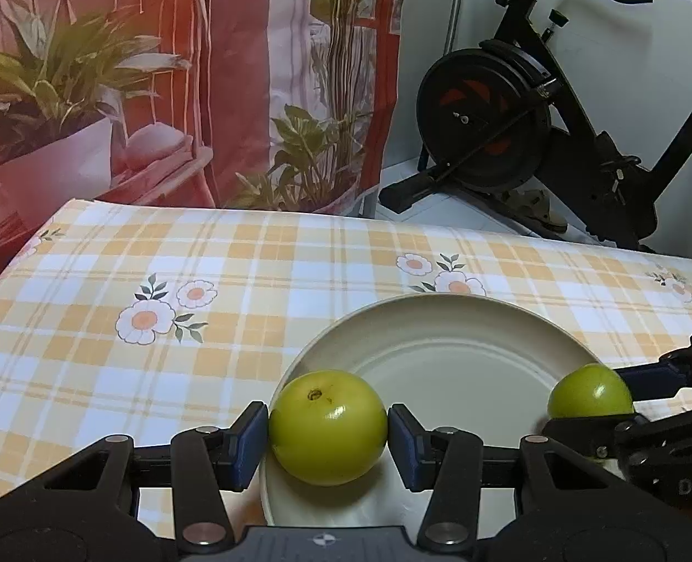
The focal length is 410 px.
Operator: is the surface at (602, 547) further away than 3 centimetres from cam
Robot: Yep.
